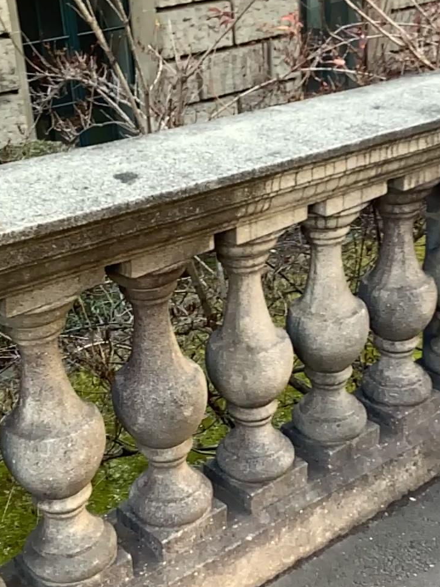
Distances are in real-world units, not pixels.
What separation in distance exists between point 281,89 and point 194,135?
1.02 metres

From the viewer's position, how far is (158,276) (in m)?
1.87

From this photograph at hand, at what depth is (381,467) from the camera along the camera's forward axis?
2.45 m

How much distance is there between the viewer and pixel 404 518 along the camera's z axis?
8.16ft

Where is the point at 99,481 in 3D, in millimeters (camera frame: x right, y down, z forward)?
(-317, 493, 2521)

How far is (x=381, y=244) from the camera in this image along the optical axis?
2390 mm

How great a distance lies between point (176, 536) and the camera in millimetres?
2086

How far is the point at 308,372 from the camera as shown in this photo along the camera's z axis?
233 cm

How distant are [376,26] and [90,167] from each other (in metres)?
1.54

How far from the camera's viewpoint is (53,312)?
1.73m

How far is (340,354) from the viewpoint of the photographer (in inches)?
90.9

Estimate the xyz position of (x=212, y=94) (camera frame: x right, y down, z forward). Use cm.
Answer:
(-2, -58, 282)

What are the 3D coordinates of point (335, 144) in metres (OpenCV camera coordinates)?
(0.23, -0.30, 1.93)

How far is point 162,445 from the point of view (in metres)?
2.01
